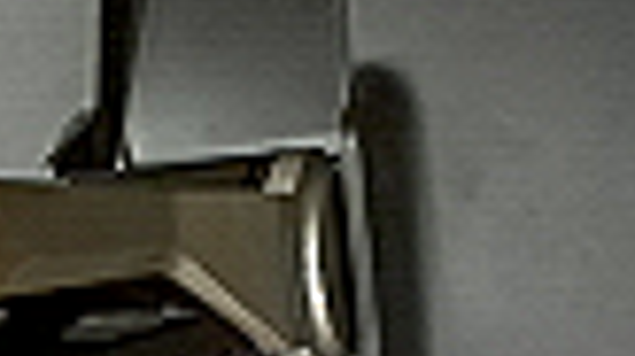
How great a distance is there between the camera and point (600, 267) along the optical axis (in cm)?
38.1

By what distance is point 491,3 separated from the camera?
41.1cm

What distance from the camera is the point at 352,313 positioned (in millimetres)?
392

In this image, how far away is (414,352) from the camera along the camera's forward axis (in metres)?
0.387

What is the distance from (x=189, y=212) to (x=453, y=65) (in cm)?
19.7

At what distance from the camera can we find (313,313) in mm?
367

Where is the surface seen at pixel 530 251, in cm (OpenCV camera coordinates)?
(11.1, 3.8, 38.7)

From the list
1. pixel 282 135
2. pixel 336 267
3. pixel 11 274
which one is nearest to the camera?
pixel 11 274

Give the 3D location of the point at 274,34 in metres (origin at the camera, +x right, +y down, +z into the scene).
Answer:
(-0.030, -0.101, 0.485)

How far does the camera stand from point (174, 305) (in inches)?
11.72

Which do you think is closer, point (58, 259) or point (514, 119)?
point (58, 259)

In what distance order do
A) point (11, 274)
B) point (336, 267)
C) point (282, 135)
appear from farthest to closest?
point (282, 135) > point (336, 267) > point (11, 274)

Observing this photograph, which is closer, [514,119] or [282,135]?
[514,119]

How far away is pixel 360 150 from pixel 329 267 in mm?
73

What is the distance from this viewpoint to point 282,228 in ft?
1.155

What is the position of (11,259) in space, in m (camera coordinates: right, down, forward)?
(-0.082, 0.022, 0.182)

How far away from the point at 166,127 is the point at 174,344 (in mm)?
240

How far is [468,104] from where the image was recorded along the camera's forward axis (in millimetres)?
403

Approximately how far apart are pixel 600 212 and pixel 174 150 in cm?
28.0

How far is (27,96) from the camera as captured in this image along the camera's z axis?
51.7 cm

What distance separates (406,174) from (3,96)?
324mm

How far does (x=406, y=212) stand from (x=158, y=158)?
7.84 inches
